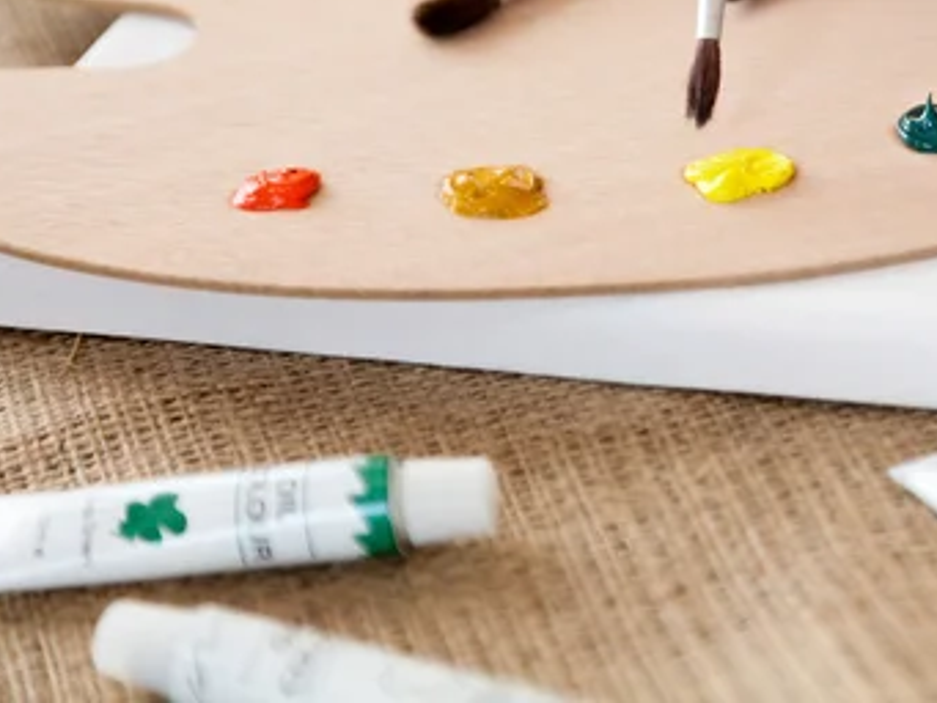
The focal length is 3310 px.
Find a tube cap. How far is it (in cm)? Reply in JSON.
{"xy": [138, 643], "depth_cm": 53.3}
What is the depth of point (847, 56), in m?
0.657
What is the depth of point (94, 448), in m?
0.586
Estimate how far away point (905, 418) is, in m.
0.586
